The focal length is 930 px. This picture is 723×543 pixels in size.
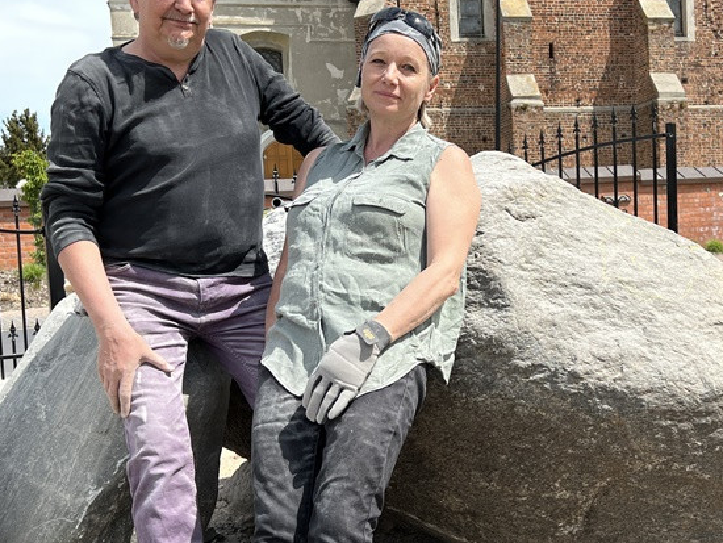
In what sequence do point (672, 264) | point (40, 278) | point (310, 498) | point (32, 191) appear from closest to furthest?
point (310, 498), point (672, 264), point (32, 191), point (40, 278)

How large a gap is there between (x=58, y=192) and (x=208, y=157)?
1.39ft

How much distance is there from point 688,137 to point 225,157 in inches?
912

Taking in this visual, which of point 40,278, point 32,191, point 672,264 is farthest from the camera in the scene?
point 40,278

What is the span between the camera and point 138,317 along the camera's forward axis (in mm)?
2738

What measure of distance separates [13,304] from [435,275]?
13.6m

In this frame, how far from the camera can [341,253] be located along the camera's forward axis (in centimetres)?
250

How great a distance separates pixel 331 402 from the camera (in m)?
2.34

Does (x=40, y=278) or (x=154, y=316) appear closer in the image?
(x=154, y=316)

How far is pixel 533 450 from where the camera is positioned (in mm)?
2612

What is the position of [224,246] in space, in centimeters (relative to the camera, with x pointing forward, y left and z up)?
(285, 40, 7)

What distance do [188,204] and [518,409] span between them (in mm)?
1128

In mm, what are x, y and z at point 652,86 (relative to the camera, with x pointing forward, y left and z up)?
(23008, -7384, 4716)

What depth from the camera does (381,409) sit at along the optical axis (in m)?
2.36

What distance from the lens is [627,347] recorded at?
253 cm

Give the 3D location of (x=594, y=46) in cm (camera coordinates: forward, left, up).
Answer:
(2414, -616, 594)

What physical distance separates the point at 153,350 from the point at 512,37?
21325 millimetres

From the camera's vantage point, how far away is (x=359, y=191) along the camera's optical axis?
2563mm

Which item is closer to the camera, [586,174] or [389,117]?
[389,117]

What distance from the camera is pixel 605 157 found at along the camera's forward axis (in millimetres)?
20727

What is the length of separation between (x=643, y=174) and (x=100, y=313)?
60.5ft

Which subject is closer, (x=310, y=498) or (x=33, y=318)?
(x=310, y=498)

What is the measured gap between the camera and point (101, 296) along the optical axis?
8.55ft
